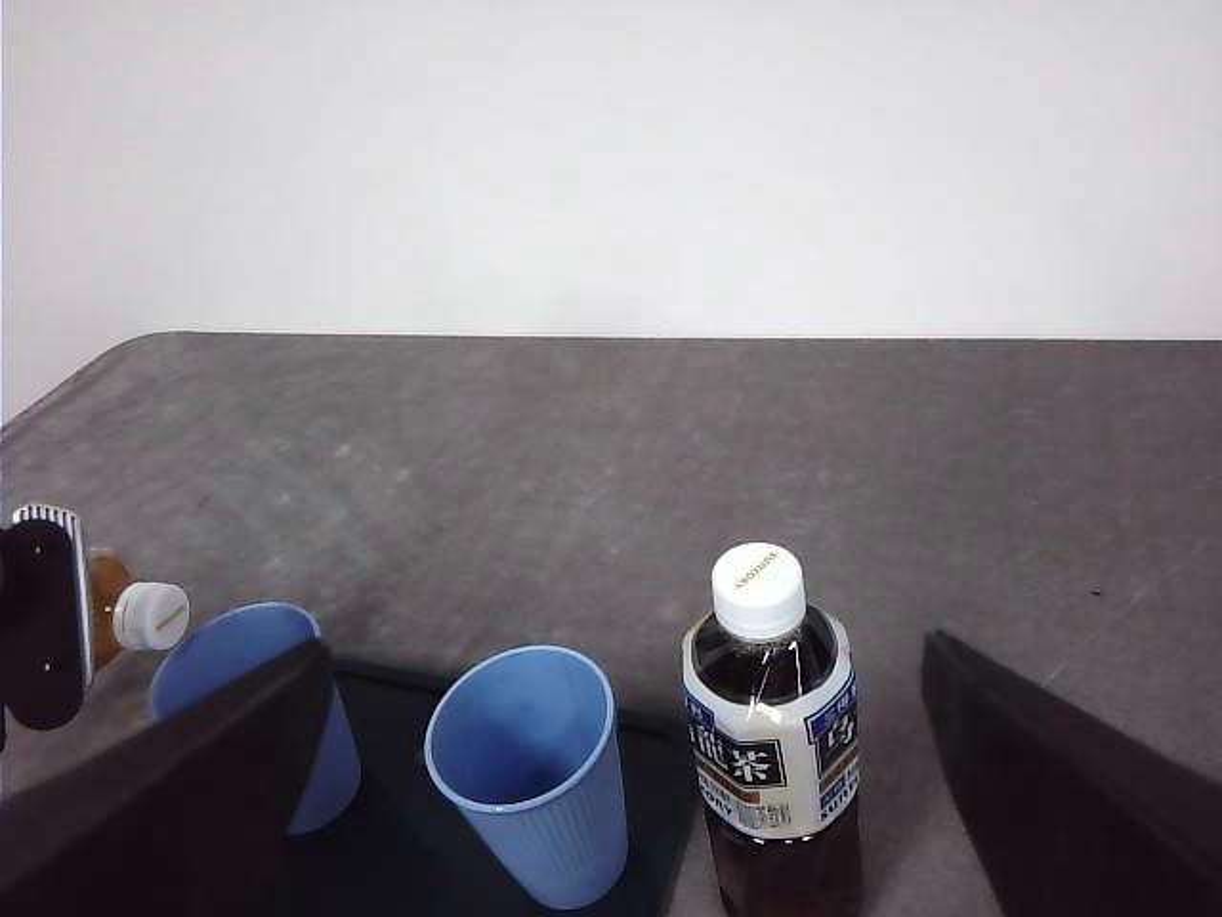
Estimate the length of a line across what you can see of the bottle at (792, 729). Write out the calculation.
Physical span ≈ 5.8 cm
Edge pixels: (689, 733), (855, 728)
Span in the image = √((855 - 689)² + (733 - 728)²) = 166 px
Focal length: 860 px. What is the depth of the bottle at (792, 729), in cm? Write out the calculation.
Depth = focal length · physical span / span in the image = 860 · 5.8 / 166 = 30.0 cm
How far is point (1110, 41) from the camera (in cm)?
58.1
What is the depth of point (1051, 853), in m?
0.091
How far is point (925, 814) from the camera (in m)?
0.422
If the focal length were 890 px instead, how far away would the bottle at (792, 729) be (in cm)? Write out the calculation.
Depth = focal length · physical span / span in the image = 890 · 5.8 / 166 = 31.1 cm
